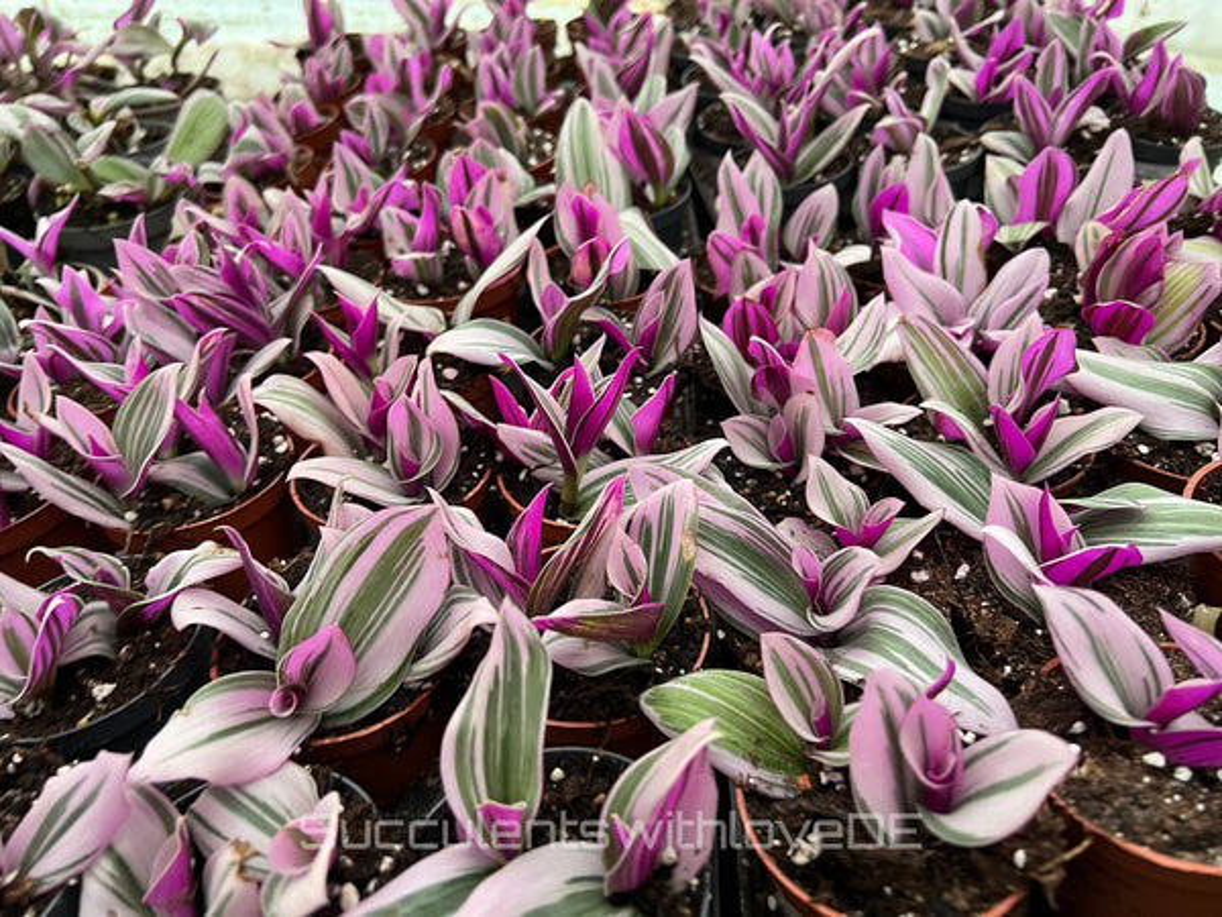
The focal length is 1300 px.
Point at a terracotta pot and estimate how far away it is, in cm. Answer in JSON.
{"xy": [318, 520], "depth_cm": 46.0}
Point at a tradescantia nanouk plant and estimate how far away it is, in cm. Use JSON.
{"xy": [866, 740], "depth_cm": 32.0}
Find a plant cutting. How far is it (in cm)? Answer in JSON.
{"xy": [318, 649], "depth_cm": 35.4}
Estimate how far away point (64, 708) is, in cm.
40.1
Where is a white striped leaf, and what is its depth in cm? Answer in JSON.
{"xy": [500, 738], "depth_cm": 32.9}
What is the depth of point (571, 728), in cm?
36.9
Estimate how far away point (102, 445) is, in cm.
46.2
